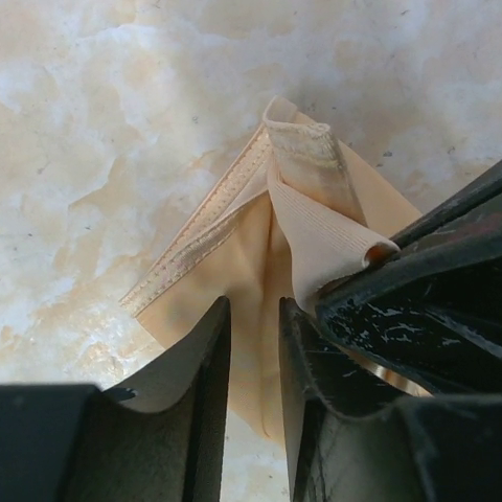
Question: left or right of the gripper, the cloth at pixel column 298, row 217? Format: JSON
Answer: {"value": "right"}

